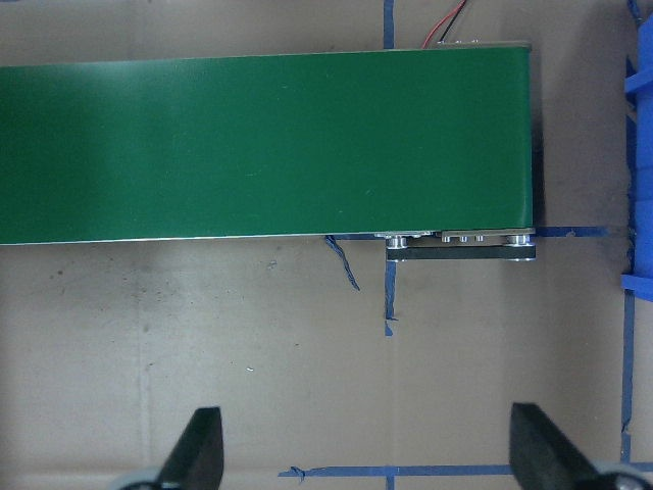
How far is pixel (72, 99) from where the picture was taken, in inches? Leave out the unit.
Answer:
15.8
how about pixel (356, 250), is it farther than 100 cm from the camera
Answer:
no
